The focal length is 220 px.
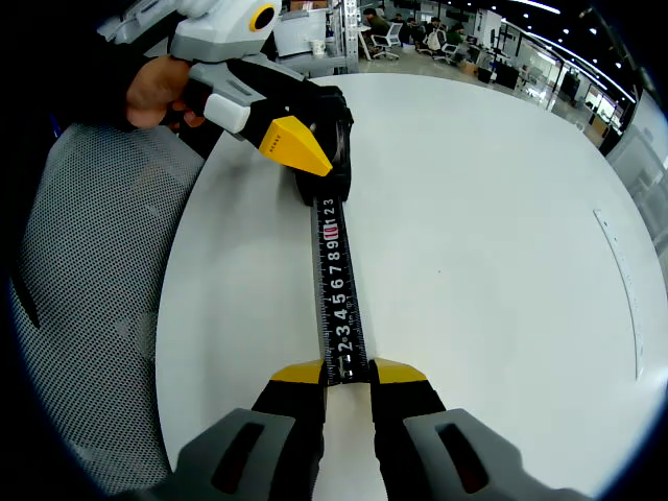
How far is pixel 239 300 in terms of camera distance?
0.493 feet

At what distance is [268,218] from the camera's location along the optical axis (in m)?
0.184

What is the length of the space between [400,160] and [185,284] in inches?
9.49

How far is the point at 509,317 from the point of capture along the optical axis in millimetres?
127

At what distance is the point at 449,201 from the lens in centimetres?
18.0

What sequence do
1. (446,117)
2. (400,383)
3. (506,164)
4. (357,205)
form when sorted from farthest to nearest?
1. (446,117)
2. (506,164)
3. (357,205)
4. (400,383)

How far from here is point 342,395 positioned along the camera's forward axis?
0.382ft

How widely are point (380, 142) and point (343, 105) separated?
0.338 ft

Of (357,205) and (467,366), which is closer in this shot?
(467,366)

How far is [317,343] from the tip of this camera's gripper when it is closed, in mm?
22

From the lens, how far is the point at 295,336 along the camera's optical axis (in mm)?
136

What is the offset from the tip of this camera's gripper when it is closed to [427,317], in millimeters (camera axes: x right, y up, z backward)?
(53, 21, -10)

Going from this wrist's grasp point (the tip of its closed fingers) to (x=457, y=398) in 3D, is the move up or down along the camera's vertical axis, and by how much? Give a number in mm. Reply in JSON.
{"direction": "down", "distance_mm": 30}

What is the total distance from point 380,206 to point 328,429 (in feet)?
0.565

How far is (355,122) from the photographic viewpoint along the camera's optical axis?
10.02 inches

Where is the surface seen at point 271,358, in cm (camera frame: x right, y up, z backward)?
(-4.6, -6.7, -12.9)

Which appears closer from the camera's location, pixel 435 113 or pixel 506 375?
pixel 506 375

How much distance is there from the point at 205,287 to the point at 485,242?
9.35 inches

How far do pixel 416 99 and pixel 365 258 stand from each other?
1.068 ft

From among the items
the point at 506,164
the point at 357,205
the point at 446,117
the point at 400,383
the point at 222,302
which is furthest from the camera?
the point at 446,117

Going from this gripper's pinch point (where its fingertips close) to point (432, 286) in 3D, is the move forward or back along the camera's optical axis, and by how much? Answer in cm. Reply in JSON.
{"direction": "forward", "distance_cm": 2.0}

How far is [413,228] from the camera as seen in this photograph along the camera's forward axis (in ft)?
0.555

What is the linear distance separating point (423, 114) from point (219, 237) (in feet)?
1.038

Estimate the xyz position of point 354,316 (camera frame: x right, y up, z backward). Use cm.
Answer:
(0.7, -3.3, -11.9)

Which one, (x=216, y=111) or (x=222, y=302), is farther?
(x=222, y=302)

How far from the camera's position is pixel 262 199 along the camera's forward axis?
0.643 ft

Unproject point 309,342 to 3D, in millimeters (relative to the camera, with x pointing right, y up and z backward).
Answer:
(-21, -55, -134)
